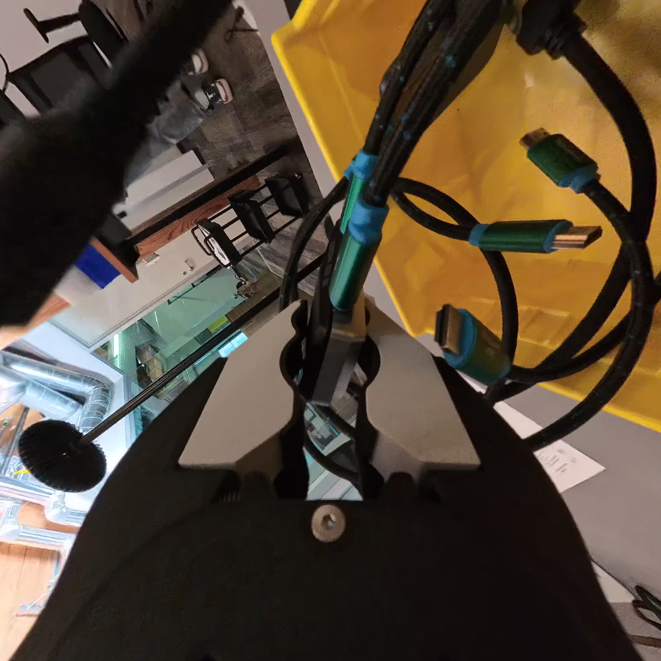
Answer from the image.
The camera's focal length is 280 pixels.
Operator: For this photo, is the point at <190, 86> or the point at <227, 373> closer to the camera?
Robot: point at <227, 373>
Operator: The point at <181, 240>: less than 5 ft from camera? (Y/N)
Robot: N
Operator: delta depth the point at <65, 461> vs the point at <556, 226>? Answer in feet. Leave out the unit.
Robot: 3.9
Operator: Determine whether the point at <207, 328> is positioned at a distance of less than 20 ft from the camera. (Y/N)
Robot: Y
